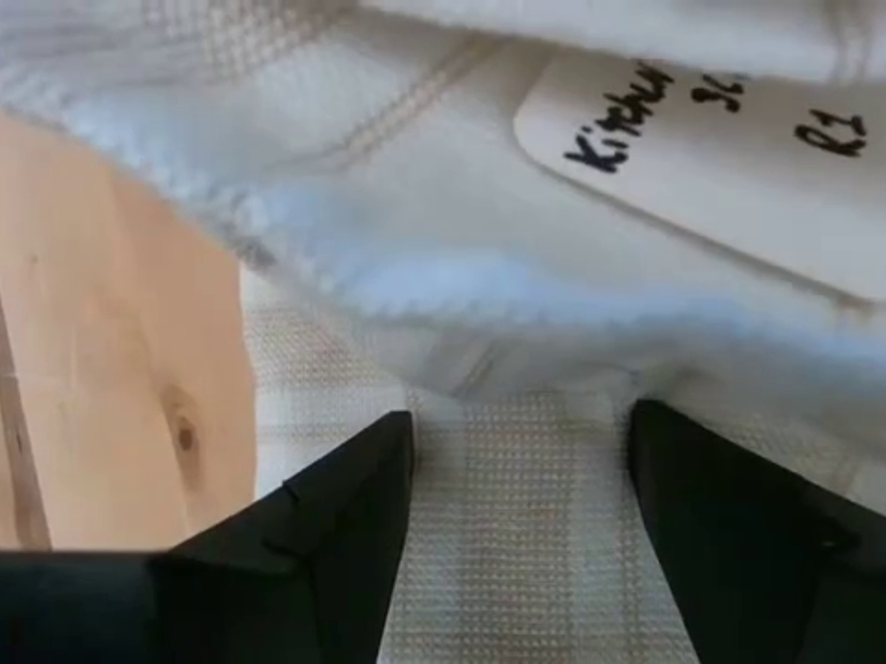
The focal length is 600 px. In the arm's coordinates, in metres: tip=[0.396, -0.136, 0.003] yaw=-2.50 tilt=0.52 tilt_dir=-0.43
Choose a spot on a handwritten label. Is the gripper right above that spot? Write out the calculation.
Handwritten label: at (717, 166)
Going straight down, the gripper lands at: (526, 441)
Error right in the picture ≈ 0.036 m
Error up in the picture ≈ 0.049 m
Picture right, in the arm's axes = (cos(yaw), sin(yaw)) = (cos(-2.50), sin(-2.50)) = (-0.801, -0.598)
Picture up, in the arm's axes = (-sin(yaw), cos(yaw)) = (0.598, -0.801)
Move = error right * picture right + error up * picture up = 0.036 * (-0.801, -0.598) + 0.049 * (0.598, -0.801) = (0.000, -0.061) m
Goal = tip + move = (0.396, -0.136) + (0.000, -0.061) = (0.396, -0.197) m
Length of the move = sqrt(0.000^2 + (-0.061)^2) = 0.061 m
Lined up (within 0.02 m)? 0.061 >= 0.02, so no
